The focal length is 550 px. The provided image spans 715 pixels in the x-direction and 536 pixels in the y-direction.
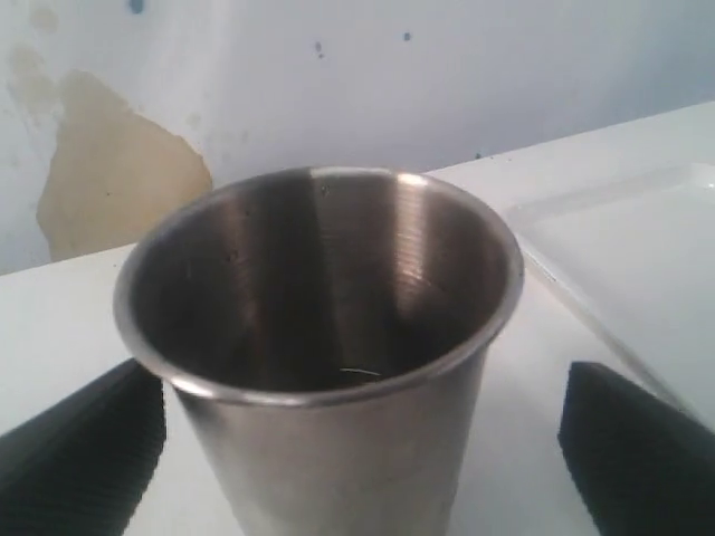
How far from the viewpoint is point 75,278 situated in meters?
0.33

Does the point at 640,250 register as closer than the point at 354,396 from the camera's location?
No

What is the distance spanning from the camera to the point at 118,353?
0.894 feet

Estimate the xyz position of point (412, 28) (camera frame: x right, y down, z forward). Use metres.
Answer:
(0.041, -0.155, 0.397)

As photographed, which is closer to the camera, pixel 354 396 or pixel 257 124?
pixel 354 396

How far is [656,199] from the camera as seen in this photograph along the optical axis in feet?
1.21

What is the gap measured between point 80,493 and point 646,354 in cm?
24.2

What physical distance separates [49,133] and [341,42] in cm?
19.3

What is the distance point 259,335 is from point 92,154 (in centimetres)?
23.8

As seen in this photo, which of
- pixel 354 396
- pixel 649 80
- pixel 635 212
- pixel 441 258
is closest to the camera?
pixel 354 396

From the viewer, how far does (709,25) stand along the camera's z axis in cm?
52.4

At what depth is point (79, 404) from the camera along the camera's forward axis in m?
0.09

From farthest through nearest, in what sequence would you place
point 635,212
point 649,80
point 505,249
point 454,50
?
point 649,80
point 454,50
point 635,212
point 505,249

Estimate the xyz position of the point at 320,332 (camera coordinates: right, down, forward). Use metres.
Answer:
(-0.012, 0.029, 0.183)

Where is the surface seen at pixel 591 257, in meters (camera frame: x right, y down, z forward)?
(0.136, 0.008, 0.320)

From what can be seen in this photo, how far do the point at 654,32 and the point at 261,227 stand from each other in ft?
1.60

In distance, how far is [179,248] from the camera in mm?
135

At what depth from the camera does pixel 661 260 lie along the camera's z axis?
31.3 cm

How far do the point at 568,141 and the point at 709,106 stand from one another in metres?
0.16

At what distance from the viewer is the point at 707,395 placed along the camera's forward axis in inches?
9.15

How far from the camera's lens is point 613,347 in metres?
0.26

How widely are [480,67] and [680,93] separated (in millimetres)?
255

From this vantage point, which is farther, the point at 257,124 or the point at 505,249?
the point at 257,124
